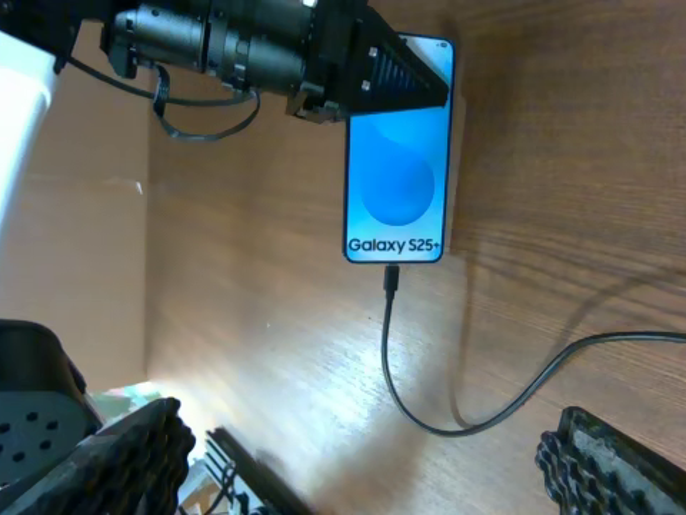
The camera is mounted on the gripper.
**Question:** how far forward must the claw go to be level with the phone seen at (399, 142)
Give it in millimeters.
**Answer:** 253 millimeters ahead.

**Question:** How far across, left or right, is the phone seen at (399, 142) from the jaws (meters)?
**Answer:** 0.017 meters right to line up with the phone seen at (399, 142).

